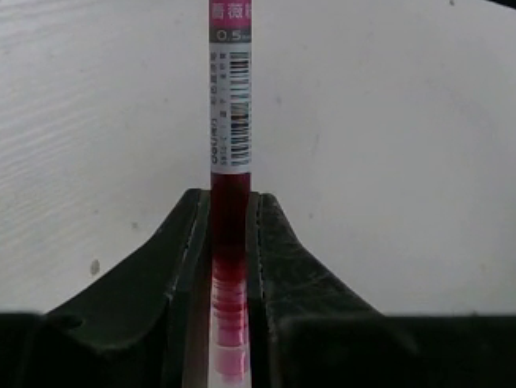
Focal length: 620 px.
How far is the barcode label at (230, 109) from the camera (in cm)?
13.8
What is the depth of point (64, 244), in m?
0.24
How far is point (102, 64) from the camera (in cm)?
26.3
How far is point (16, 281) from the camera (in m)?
0.23
